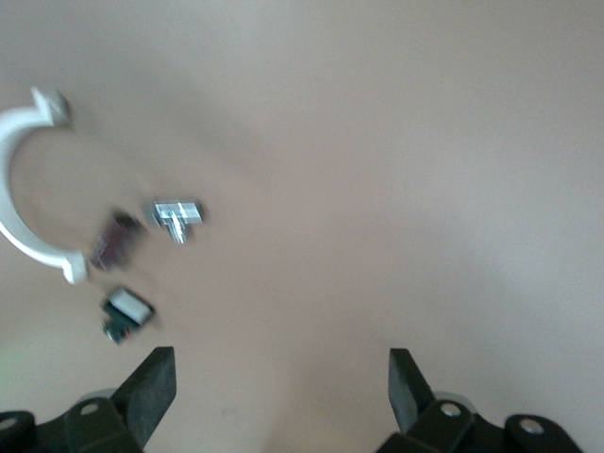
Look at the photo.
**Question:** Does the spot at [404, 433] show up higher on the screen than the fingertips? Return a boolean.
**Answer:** False.

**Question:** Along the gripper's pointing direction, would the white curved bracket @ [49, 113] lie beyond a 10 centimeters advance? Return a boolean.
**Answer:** true

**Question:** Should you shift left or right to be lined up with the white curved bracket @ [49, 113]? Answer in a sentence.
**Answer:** With the gripper as reference, the white curved bracket @ [49, 113] sits to the left.

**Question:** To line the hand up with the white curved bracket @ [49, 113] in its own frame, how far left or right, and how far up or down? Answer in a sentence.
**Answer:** The alignment correction needed for the white curved bracket @ [49, 113] in gripper coordinates is 24.0 centimeters left and 15.9 centimeters up.

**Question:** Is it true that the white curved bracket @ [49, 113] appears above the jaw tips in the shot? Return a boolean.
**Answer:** True.

